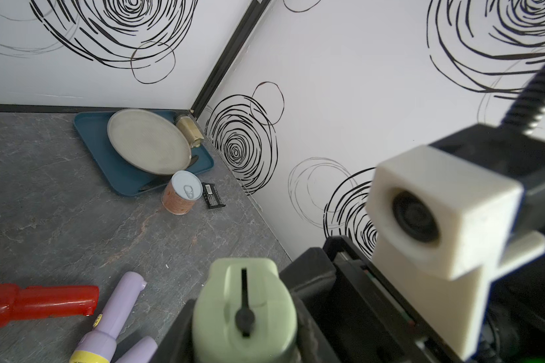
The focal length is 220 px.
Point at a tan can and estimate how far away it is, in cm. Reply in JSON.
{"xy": [183, 190], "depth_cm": 48.3}
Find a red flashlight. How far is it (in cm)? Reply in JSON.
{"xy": [5, 303], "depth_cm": 25.6}
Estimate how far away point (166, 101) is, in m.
0.71
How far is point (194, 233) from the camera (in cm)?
51.2
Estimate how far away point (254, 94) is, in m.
0.69
